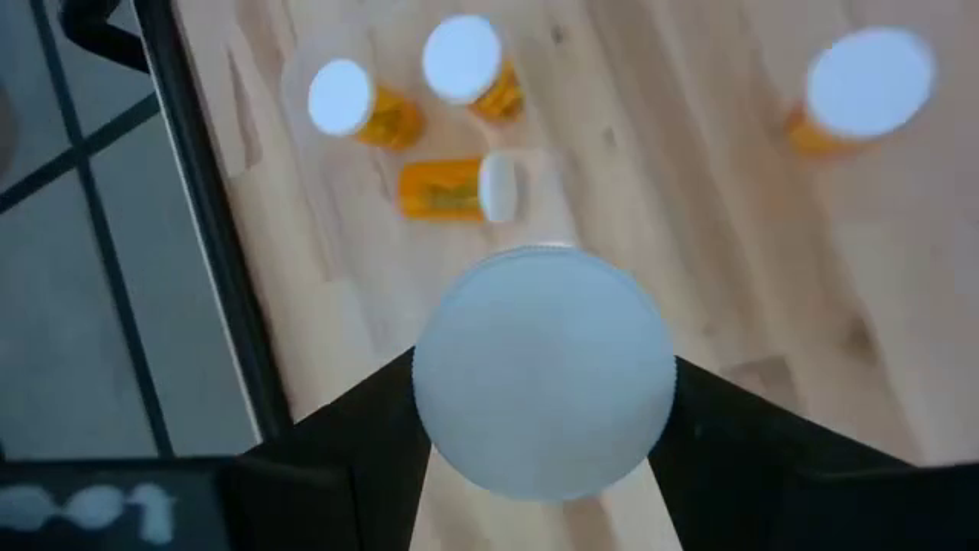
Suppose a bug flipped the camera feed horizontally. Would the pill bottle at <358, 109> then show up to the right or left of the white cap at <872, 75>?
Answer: right
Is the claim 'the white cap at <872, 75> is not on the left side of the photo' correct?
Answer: yes
